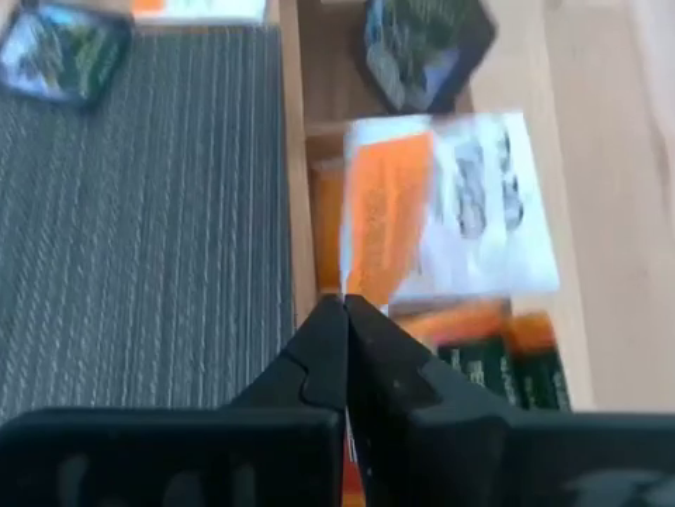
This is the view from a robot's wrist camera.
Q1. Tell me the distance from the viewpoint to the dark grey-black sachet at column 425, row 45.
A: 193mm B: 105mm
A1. A

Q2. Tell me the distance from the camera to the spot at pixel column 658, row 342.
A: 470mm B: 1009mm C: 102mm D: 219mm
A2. D

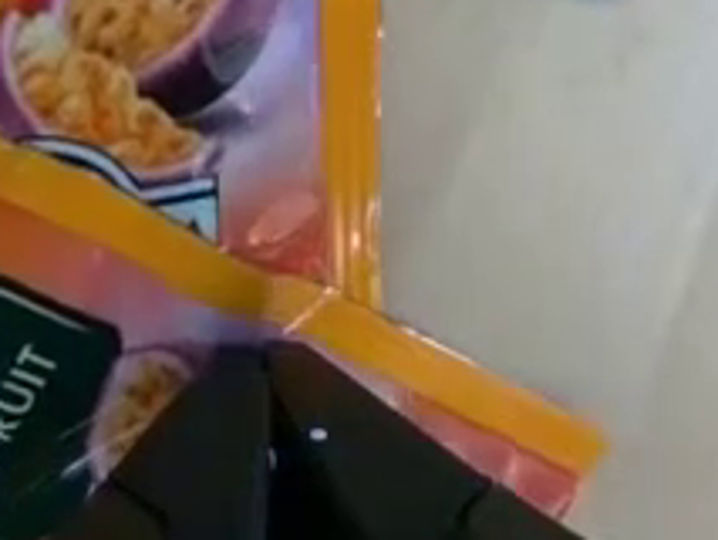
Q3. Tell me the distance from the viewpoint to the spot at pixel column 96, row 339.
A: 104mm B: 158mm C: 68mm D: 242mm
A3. A

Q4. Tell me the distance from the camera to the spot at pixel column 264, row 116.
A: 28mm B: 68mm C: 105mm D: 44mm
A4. C

